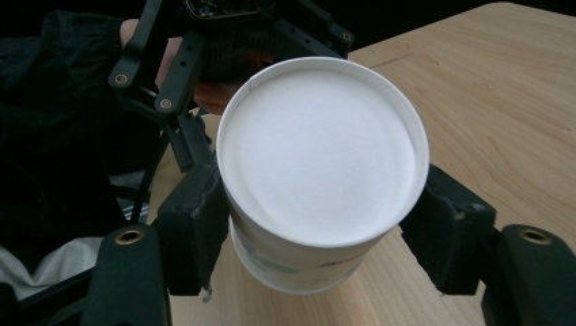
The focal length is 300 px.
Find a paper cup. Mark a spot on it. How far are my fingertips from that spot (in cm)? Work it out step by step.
Where the fingertips would meet: pixel (310, 180), depth ≈ 11.2 cm
Paper cup: pixel (322, 144), depth ≈ 8.4 cm
Forward = object depth - fingertip depth = 8.4 - 11.2 = -2.8 cm
Right of the fingertips ≈ 0.1 cm
Down from the fingertips ≈ -1.2 cm
Total distance = sqrt(forward^2 + right^2 + down^2) = sqrt((-2.8)^2 + 0.1^2 + (-1.2)^2) = 3.0 cm
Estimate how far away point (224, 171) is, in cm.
7.9
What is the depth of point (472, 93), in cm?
33.4
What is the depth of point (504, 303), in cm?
6.1
